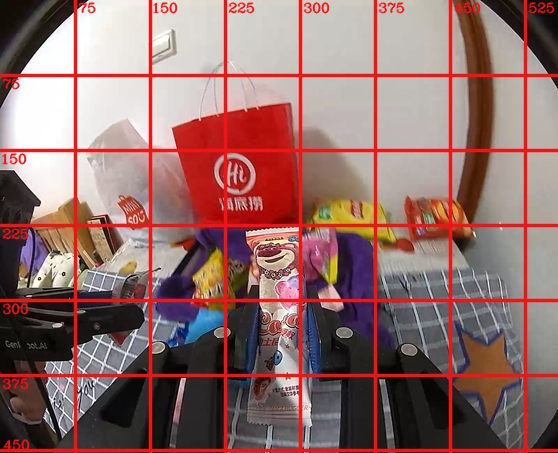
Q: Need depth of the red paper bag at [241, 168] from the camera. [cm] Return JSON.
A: {"answer_cm": 37.9}
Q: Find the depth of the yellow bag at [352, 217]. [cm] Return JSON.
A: {"answer_cm": 43.4}
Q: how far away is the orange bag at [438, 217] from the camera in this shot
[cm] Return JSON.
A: {"answer_cm": 40.7}
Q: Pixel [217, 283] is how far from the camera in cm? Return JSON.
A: {"answer_cm": 28.7}
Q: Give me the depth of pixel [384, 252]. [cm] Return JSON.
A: {"answer_cm": 40.2}
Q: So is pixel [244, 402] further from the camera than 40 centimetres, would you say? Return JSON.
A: {"answer": false}
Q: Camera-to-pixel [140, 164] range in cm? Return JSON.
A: {"answer_cm": 35.8}
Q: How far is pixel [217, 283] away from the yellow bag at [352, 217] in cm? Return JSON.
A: {"answer_cm": 29.9}
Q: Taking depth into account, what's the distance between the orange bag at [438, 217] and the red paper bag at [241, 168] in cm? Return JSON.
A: {"answer_cm": 45.0}
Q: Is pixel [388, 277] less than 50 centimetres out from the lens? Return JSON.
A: {"answer": true}
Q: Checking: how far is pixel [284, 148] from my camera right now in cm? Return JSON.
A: {"answer_cm": 34.3}
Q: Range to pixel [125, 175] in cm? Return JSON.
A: {"answer_cm": 34.9}
